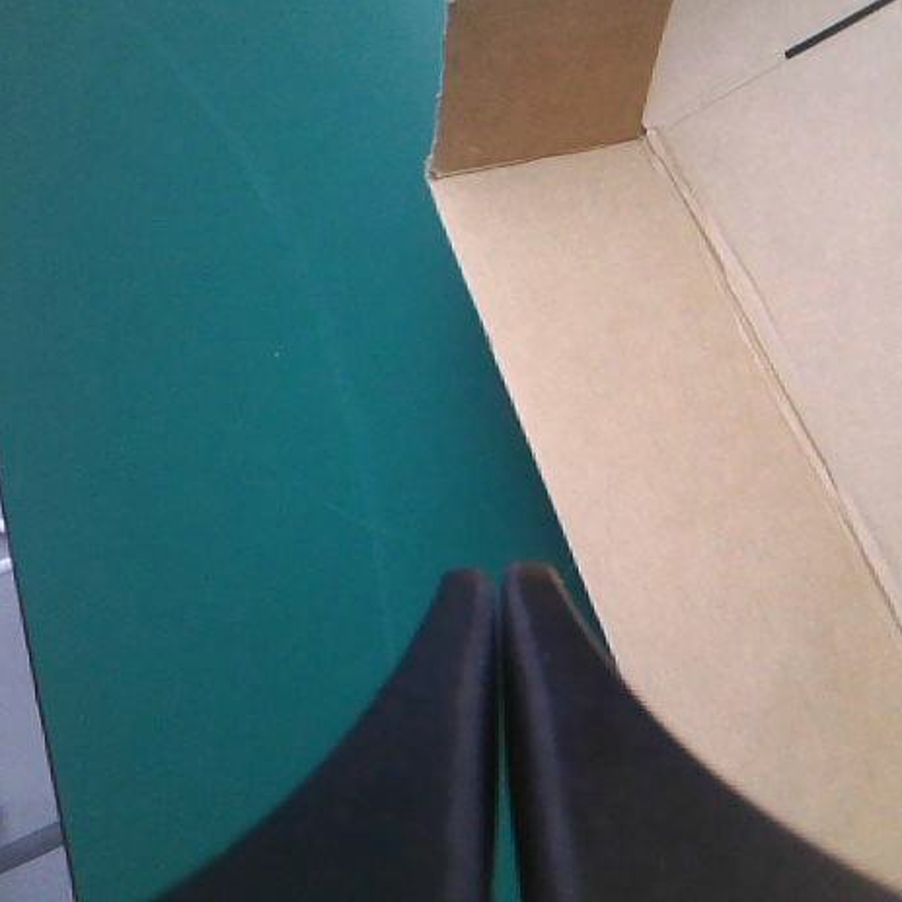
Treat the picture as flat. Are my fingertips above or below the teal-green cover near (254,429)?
below
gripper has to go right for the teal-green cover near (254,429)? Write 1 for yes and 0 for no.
0
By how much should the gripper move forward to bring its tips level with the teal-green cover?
314 mm
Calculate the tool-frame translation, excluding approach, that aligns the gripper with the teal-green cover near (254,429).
108 mm left, 107 mm down
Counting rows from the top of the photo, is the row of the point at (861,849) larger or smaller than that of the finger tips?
larger
